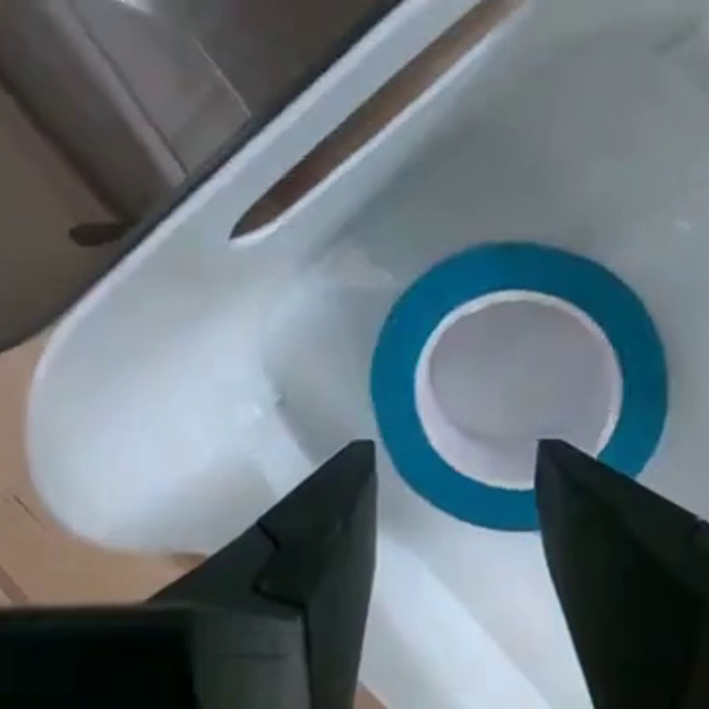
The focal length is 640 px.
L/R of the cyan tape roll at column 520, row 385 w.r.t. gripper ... right
